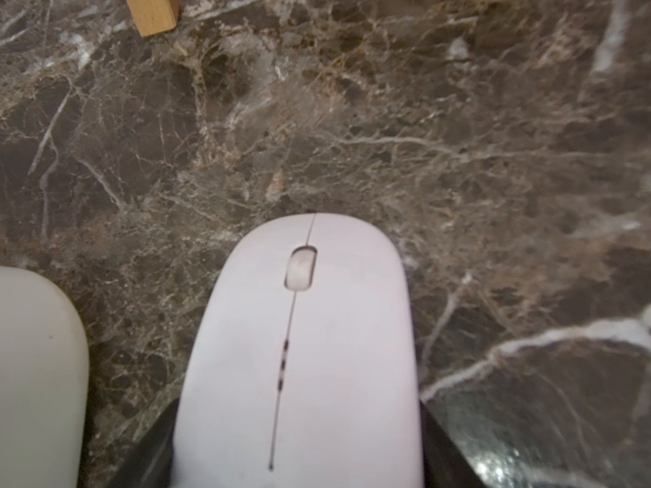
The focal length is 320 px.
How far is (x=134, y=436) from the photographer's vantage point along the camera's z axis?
0.08m

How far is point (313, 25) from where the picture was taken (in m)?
0.13

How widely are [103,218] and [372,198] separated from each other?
0.393 ft

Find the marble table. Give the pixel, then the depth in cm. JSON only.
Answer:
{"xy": [524, 144], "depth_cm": 12.1}

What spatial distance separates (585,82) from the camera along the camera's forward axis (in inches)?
4.76

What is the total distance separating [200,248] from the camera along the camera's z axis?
129 mm

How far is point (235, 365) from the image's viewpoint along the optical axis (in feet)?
0.28

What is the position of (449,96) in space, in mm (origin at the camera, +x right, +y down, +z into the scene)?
(45, -52, 125)

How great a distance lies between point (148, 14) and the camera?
0.13m

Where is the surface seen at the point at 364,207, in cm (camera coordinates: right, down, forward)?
(1.4, -1.3, 12.4)

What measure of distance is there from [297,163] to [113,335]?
0.10 meters

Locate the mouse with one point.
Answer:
[298, 368]

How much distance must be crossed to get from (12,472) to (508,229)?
0.18m

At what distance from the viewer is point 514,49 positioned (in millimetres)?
124

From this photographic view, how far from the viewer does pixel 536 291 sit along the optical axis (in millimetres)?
116

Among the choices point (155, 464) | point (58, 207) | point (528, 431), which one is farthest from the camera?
point (58, 207)

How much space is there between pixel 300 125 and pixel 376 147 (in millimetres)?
32

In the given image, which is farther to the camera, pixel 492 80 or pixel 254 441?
pixel 492 80
